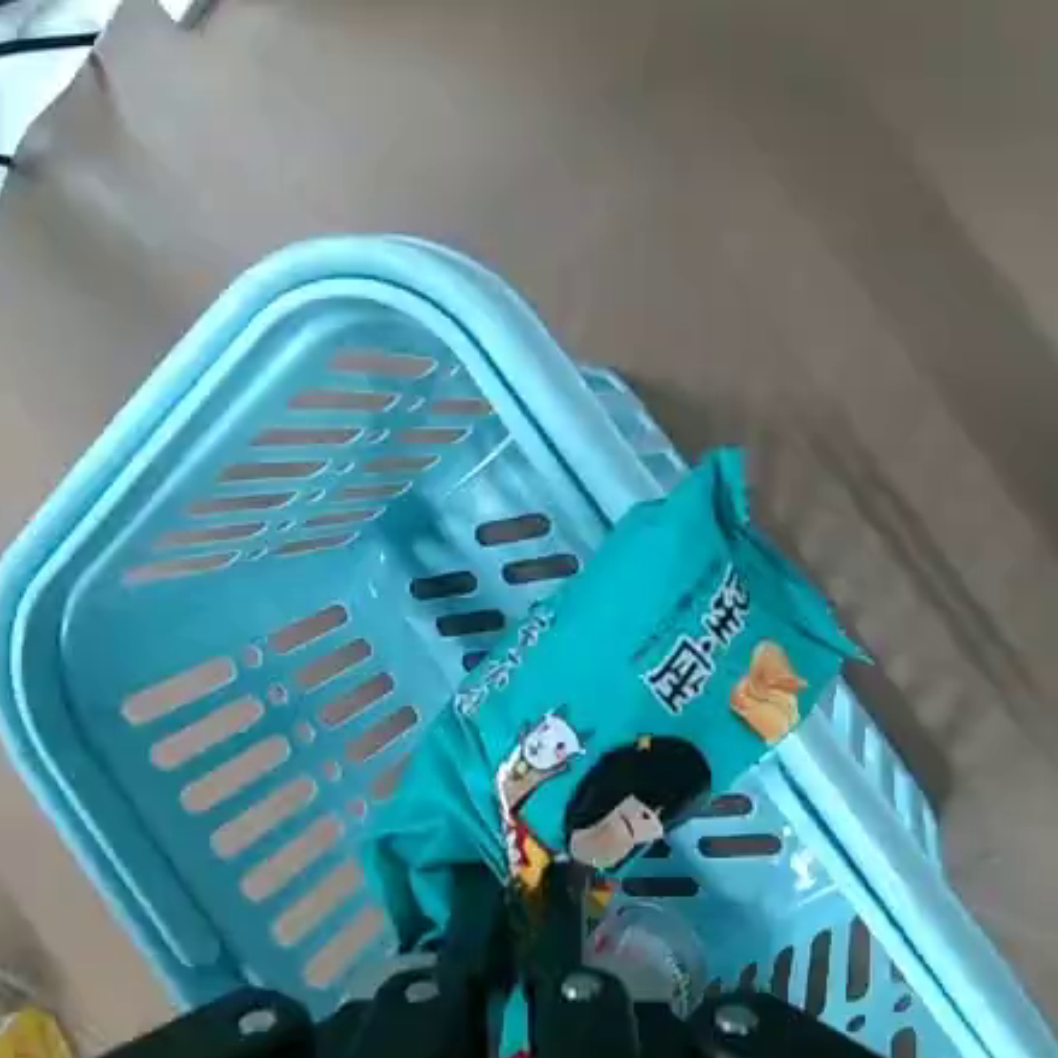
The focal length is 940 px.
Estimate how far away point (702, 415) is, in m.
0.385
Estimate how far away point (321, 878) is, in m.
0.355
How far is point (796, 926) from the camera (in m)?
0.404
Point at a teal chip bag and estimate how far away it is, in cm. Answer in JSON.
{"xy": [642, 685], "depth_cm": 15.0}
